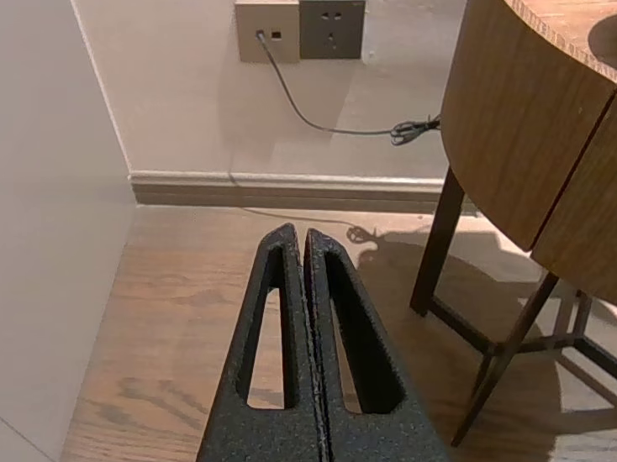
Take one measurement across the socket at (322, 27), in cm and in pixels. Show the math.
Real size ≈ 8.3 cm
Edges: (299, 27), (363, 27)
Size in the image = 363 - 299 = 64 px
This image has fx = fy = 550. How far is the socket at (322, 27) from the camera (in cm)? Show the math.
Distance from the camera = focal length × real size / size in the image = 550 × 8.3 / 64 = 71.3 cm
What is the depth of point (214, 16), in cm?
73.6
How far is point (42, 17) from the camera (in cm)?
67.0
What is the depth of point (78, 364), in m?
0.814
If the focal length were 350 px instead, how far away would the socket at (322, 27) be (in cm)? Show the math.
Distance from the camera = focal length × real size / size in the image = 350 × 8.3 / 64 = 45.4 cm
